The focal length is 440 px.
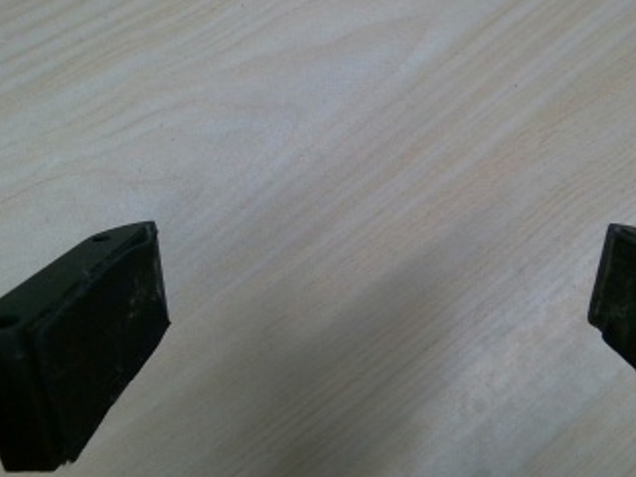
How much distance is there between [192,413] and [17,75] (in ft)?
0.396

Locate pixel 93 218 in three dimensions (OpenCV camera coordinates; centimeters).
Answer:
(-6.8, -0.6, 13.8)

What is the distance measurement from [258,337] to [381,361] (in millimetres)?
38

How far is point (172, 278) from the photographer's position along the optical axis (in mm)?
135

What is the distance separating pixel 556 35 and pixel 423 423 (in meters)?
0.148

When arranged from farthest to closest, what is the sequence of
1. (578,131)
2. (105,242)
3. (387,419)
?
1. (578,131)
2. (387,419)
3. (105,242)

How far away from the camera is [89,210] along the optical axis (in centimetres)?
13.8

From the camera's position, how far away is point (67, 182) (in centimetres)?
14.0

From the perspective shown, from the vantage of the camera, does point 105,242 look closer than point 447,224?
Yes

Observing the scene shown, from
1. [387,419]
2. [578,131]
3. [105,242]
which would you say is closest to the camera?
[105,242]

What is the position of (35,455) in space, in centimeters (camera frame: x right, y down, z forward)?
(-4.0, 3.1, 6.5)

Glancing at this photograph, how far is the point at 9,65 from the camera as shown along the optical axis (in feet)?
0.482

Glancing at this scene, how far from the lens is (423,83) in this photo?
0.497 feet

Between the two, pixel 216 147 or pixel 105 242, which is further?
pixel 216 147

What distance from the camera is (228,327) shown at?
13.2cm

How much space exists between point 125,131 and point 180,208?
0.031 m

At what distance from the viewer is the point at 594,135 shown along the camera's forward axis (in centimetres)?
15.0

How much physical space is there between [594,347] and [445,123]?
89 mm

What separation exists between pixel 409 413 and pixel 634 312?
0.072m

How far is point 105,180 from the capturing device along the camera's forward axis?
0.460 ft

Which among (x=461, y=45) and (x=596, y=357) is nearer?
(x=596, y=357)

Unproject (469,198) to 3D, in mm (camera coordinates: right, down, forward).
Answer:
(51, -14, 143)

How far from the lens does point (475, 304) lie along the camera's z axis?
0.446 feet
